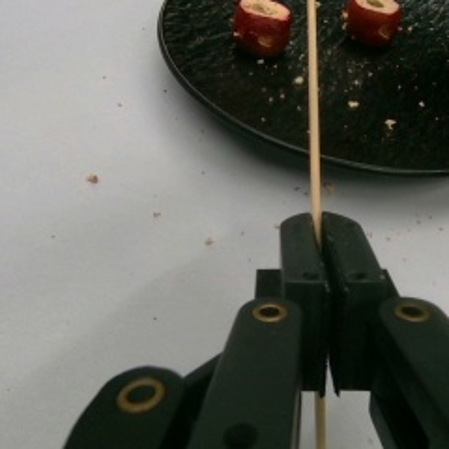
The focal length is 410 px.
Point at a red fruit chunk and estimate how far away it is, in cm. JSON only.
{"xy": [262, 32], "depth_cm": 19.6}
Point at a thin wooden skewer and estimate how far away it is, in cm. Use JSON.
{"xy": [320, 412], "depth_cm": 9.6}
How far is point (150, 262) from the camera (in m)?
0.145
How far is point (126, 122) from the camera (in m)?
0.186
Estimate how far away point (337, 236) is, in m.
0.092
